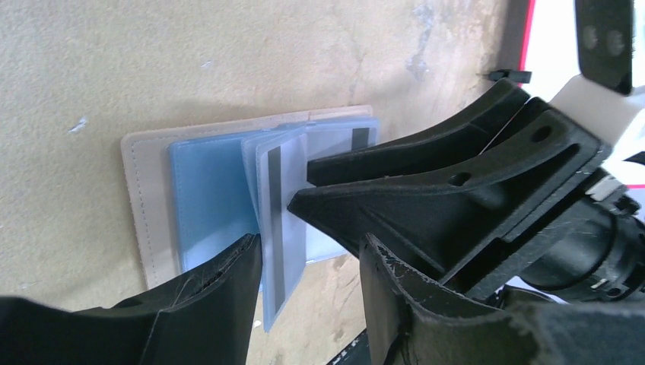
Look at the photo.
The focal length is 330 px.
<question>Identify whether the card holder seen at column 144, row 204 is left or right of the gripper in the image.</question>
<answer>Left</answer>
